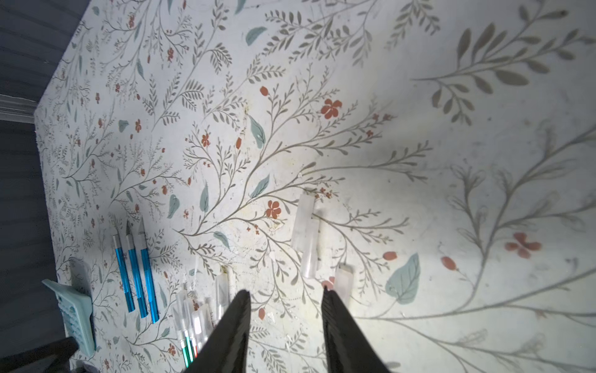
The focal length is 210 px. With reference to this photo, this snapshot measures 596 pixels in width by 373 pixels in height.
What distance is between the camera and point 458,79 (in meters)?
0.116

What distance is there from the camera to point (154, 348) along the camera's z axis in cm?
30.0

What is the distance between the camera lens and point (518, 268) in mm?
107

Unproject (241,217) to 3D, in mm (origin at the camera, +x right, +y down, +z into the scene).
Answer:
(-45, 31, 203)

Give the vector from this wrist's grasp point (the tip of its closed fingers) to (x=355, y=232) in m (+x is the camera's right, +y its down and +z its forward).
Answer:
(0.047, -0.018, 0.053)

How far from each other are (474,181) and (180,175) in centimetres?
26.6

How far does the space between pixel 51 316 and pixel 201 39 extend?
2.481ft

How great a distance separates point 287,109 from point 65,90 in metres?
0.542

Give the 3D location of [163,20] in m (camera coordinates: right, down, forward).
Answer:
(-0.149, -0.180, 0.249)

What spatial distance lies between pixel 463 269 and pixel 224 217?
0.192 meters

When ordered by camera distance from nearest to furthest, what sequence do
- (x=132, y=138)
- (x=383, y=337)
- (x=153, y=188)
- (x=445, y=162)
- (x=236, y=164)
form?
1. (x=445, y=162)
2. (x=383, y=337)
3. (x=236, y=164)
4. (x=153, y=188)
5. (x=132, y=138)

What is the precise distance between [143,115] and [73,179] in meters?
0.302

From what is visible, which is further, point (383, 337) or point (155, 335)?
point (155, 335)

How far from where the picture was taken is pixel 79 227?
1.410ft

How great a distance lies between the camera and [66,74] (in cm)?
42.3

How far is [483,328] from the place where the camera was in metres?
0.115

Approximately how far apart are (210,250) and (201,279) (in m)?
0.038

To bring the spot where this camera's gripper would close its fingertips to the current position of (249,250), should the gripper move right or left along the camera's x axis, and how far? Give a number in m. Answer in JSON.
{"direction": "left", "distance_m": 0.038}

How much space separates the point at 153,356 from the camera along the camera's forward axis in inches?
11.91

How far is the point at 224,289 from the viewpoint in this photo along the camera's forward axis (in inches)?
8.15

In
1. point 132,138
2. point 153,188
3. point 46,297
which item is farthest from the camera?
point 46,297

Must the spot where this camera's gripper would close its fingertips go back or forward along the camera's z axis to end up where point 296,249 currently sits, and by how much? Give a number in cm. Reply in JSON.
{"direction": "forward", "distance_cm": 6.7}

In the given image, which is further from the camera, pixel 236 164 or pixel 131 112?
pixel 131 112

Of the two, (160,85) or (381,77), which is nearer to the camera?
(381,77)

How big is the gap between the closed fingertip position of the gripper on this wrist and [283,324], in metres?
0.111

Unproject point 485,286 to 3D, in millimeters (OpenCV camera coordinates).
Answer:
(108, 53, 114)

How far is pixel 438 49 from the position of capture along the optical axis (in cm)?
11.9
